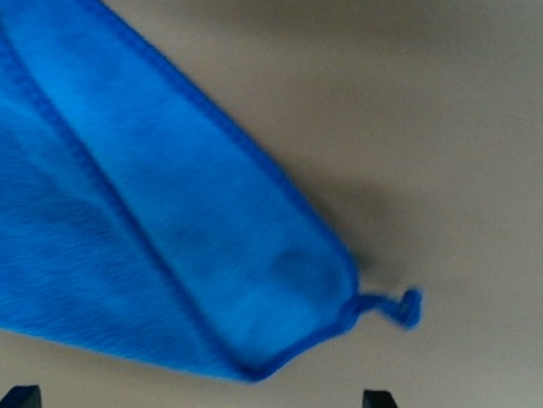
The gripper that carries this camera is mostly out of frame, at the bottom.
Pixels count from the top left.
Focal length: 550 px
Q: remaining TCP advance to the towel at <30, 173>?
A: 1.8 in from the fingertips.
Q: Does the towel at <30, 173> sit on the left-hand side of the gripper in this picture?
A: Yes.
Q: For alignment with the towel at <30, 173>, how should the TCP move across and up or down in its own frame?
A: It's 2.7 in to the left and 2.6 in up.
